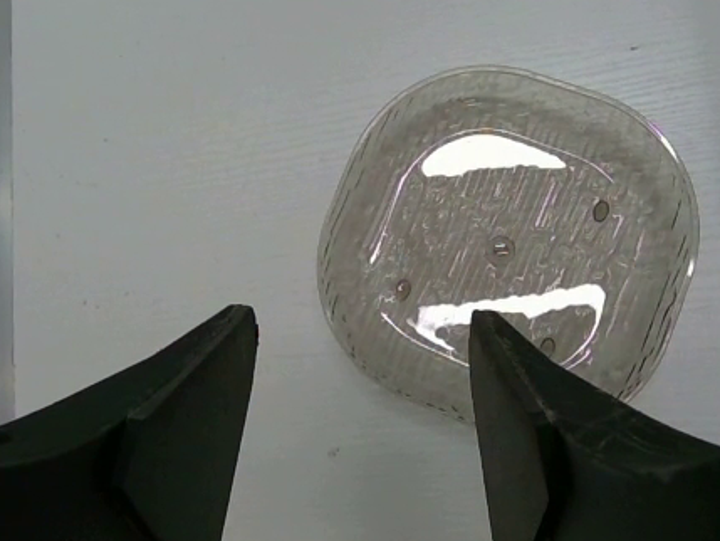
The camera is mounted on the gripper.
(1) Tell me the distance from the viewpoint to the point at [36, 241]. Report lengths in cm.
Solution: Maybe 32.9 centimetres.
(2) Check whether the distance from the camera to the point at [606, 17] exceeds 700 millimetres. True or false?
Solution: False.
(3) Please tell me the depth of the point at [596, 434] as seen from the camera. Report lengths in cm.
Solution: Its depth is about 7.7 centimetres.
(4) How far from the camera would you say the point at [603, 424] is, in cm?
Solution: 8.1 centimetres.
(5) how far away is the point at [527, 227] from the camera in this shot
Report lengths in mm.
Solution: That's 280 millimetres.
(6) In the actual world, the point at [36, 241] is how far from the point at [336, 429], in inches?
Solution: About 6.9 inches, straight-line.
